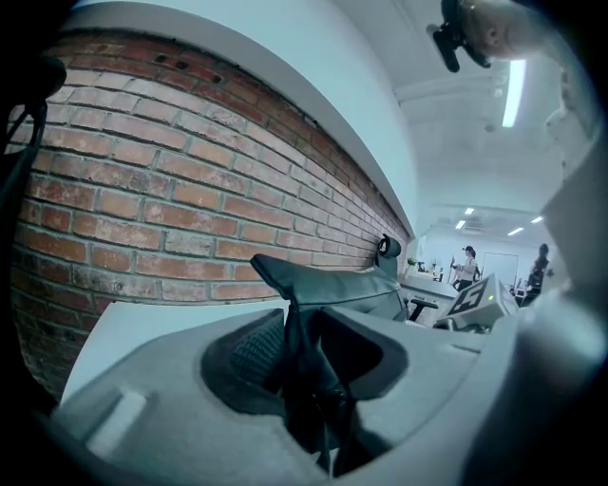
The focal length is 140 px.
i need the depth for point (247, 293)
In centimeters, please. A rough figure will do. roughly 40 cm
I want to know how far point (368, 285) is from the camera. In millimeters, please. roughly 173 mm
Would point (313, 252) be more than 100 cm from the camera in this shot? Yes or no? no
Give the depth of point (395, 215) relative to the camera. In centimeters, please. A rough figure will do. roughly 145 cm
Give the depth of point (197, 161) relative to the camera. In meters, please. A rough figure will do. roughly 0.27 m
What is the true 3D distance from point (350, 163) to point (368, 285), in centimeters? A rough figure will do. roughly 72 cm
